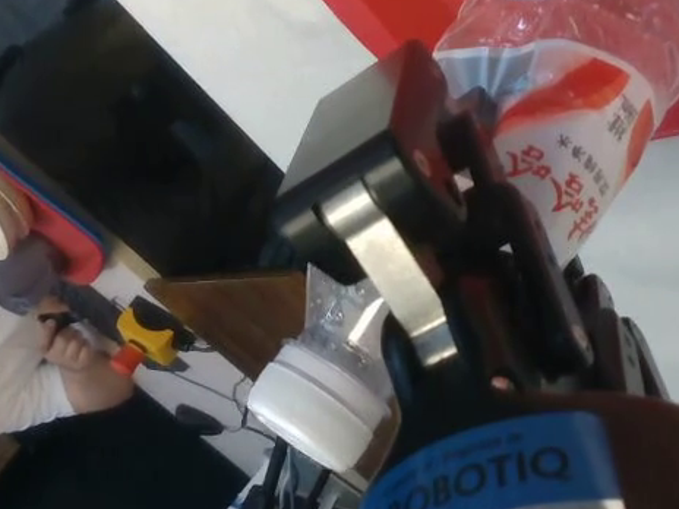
- Which is at a greater distance from the camera, the surface at (x=212, y=139) or the surface at (x=38, y=496)?
= surface at (x=38, y=496)
- Work out whether the surface at (x=18, y=262) or the surface at (x=130, y=498) is the more distant one.
= surface at (x=130, y=498)
- How far does the surface at (x=250, y=79) lie from the point of view of this shot? (in meters) Digits only.
= 0.57
- Between the surface at (x=3, y=24) and the surface at (x=258, y=353), which is further from where the shot was taken?
= surface at (x=3, y=24)
- how far away is the surface at (x=38, y=496) from the surface at (x=250, y=79)
(in meters) Digits only.
= 2.81
